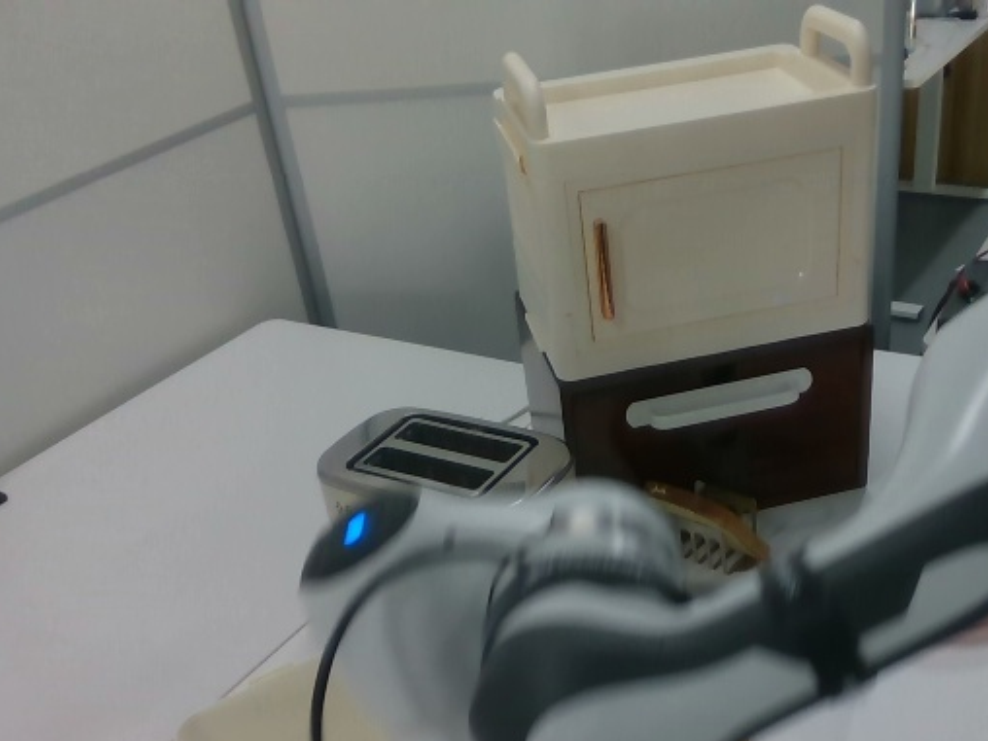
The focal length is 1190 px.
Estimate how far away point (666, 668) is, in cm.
45.8
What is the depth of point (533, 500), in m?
0.556
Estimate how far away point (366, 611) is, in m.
0.528
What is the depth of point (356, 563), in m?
0.523
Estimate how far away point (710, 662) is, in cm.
45.8
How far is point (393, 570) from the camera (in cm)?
52.5
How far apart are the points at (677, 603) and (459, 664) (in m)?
0.110
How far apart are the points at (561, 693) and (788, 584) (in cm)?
9.7
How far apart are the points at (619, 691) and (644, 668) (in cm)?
1.3
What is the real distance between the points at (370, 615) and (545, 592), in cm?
8.5
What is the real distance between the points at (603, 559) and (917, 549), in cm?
13.4
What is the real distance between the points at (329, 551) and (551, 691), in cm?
14.1
